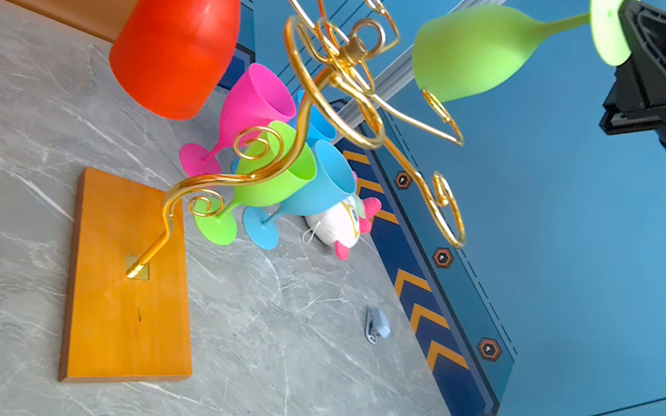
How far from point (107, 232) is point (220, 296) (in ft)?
0.524

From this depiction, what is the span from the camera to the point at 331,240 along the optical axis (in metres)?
0.709

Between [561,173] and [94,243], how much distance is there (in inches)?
31.55

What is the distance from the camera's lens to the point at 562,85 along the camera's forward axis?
808mm

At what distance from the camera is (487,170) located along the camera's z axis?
872mm

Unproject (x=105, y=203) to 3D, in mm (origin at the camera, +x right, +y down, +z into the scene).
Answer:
(-249, -4, 405)

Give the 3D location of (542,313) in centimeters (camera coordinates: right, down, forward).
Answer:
(39.8, 19.1, 79.6)

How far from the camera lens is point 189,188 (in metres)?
0.318

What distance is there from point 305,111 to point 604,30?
23.1 centimetres

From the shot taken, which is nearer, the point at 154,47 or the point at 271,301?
the point at 154,47

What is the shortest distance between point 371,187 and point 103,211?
709mm

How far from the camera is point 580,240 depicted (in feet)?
2.534

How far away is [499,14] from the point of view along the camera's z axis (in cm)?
38.3

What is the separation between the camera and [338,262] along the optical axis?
0.759 metres

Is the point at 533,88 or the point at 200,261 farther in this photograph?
the point at 533,88

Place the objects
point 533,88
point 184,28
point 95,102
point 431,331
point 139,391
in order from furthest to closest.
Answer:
point 431,331
point 533,88
point 95,102
point 139,391
point 184,28

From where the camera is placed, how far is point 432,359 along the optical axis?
0.901m

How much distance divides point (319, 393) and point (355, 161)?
625mm

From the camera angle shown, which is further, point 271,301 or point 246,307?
point 271,301

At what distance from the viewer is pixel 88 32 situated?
0.570 meters

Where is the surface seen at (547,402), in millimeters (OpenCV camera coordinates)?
(400, 345, 779)

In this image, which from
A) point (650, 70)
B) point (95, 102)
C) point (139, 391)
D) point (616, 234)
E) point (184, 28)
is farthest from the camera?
point (616, 234)

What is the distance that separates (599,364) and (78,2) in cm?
100.9
